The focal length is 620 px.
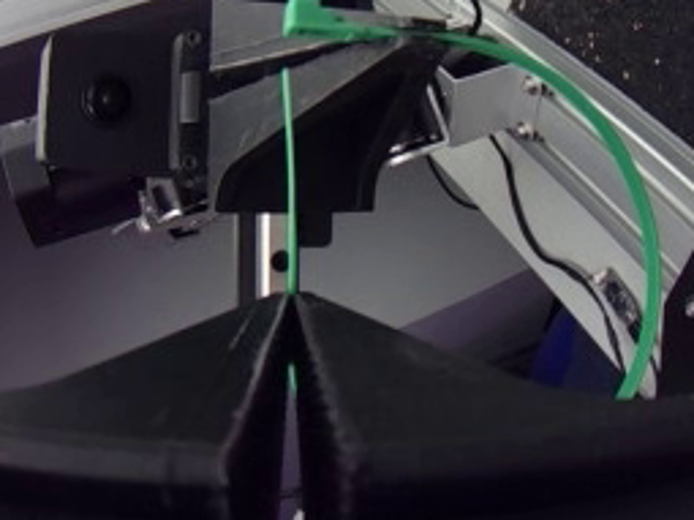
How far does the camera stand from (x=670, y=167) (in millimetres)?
312

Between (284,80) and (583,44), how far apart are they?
1.013 feet

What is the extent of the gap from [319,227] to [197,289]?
54.17 inches

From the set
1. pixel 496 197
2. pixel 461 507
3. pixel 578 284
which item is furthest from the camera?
pixel 496 197

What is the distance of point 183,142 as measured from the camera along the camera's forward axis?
0.184 m

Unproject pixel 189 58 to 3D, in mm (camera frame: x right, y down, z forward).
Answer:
(-49, -62, 180)

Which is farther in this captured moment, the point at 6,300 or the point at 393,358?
the point at 6,300

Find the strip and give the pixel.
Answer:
(292,219)

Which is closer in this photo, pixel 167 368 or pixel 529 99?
pixel 167 368

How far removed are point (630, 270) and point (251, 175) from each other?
0.360 metres

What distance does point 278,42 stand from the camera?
5.30 inches

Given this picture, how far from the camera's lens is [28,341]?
4.555 feet

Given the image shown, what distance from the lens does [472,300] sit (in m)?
1.621

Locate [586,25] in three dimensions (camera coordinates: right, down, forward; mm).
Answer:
(158, -145, 359)

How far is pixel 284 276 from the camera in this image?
0.629 feet

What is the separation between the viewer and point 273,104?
0.451ft

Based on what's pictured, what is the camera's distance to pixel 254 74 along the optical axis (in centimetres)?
15.3

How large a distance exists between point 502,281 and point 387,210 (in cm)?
37.0
